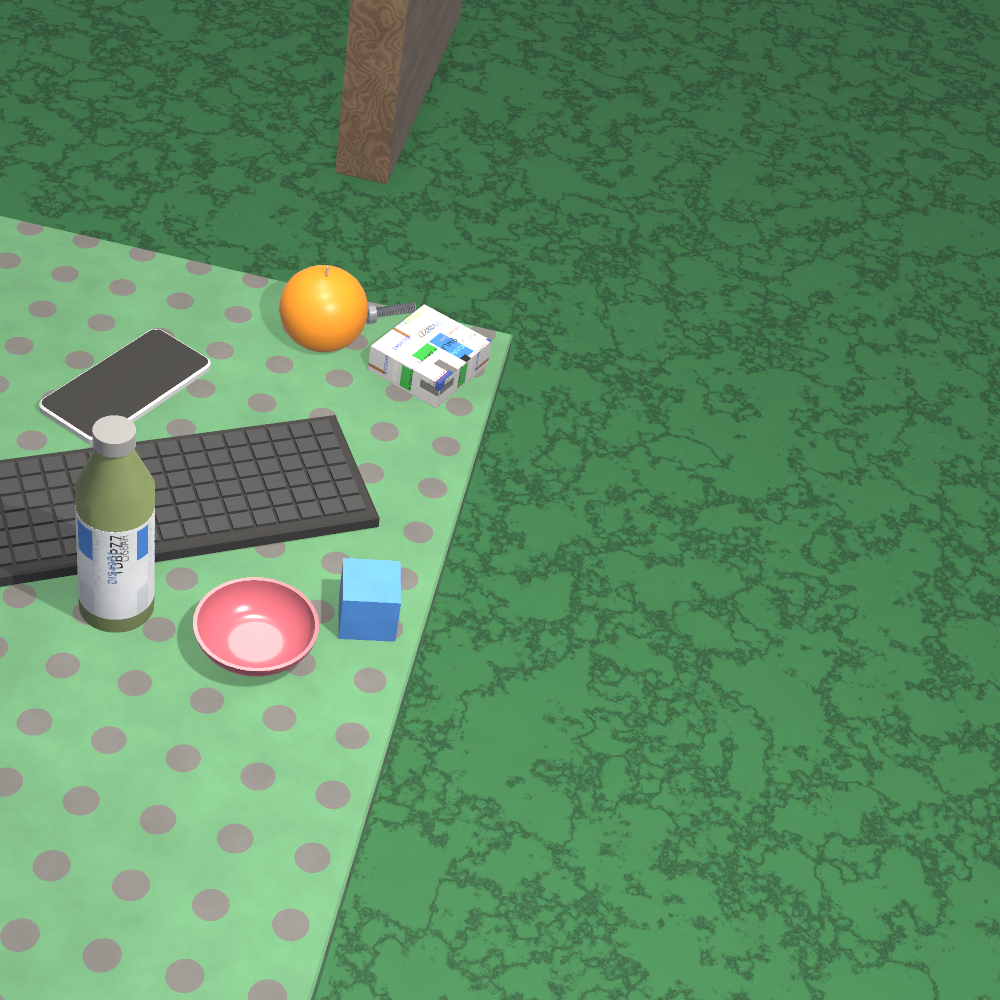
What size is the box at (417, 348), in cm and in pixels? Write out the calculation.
True size ≈ 8.5 cm
Endpoints: (388, 332), (470, 377)
Apparent size = √((470 − 388)² + (377 − 332)²) = 94 px
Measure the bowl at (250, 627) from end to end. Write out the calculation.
True size ≈ 9.4 cm
Endpoints: (193, 627), (318, 627)
Apparent size = 318 − 193 = 125 px
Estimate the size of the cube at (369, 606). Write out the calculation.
True size ≈ 6.1 cm
Endpoints: (368, 639), (371, 560)
Apparent size = √((371 − 368)² + (639 − 560)²) = 79 px
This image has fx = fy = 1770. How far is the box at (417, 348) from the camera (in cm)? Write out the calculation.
Depth = focal length × true size ÷ apparent size = 1770 × 8.5 ÷ 94 = 160.1 cm
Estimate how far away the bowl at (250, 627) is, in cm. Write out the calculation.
Depth = focal length × true size ÷ apparent size = 1770 × 9.4 ÷ 125 = 133.1 cm
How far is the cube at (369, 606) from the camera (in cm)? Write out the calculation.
Depth = focal length × true size ÷ apparent size = 1770 × 6.1 ÷ 79 = 136.7 cm
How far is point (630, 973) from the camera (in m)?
2.082
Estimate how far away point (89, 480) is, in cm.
125.7
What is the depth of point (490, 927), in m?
2.100
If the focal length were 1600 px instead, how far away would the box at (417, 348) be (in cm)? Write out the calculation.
Depth = focal length × true size ÷ apparent size = 1600 × 8.5 ÷ 94 = 144.7 cm
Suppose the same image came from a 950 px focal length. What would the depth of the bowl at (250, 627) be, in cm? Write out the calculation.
Depth = focal length × true size ÷ apparent size = 950 × 9.4 ÷ 125 = 71.4 cm
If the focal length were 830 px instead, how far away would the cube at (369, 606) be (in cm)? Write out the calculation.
Depth = focal length × true size ÷ apparent size = 830 × 6.1 ÷ 79 = 64.1 cm
